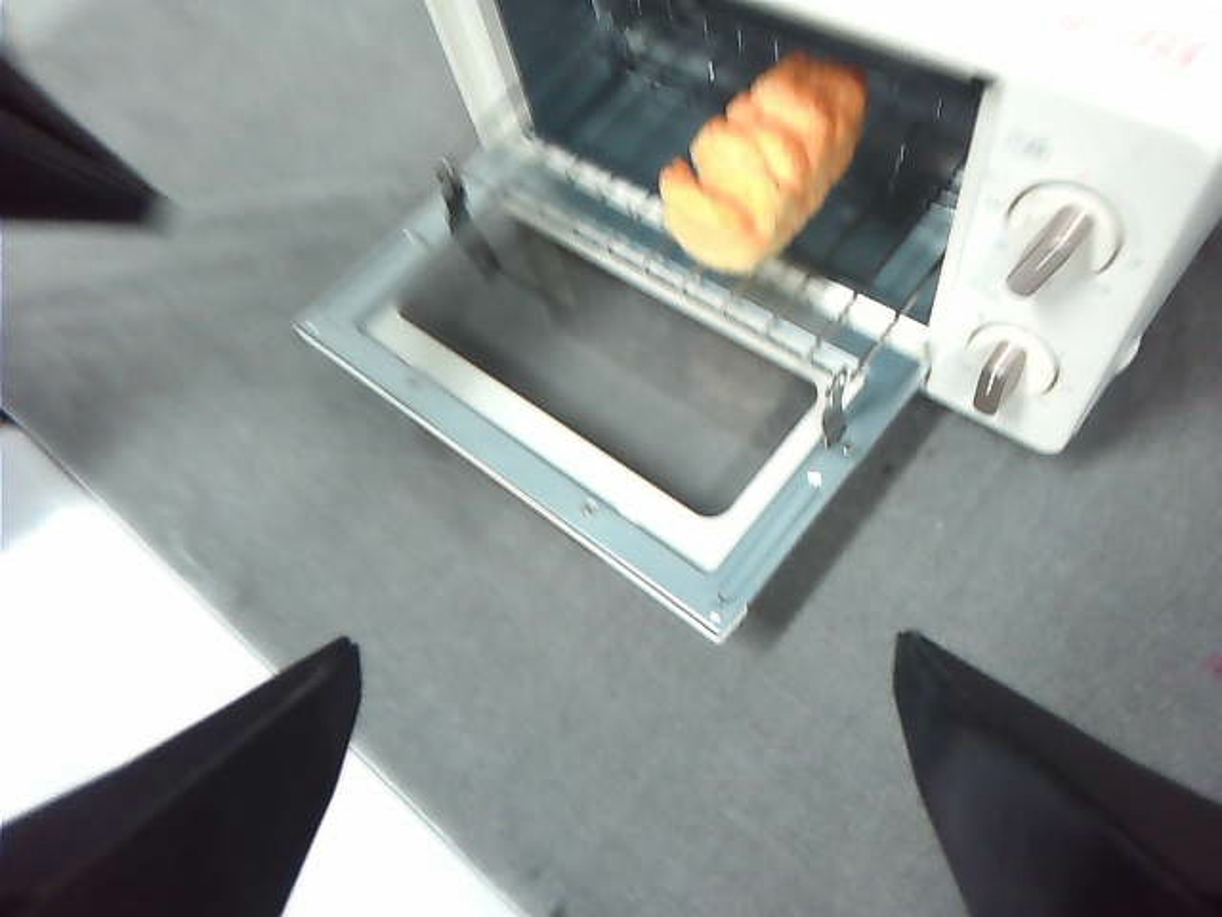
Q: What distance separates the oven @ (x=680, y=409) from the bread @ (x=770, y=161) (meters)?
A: approx 0.139 meters
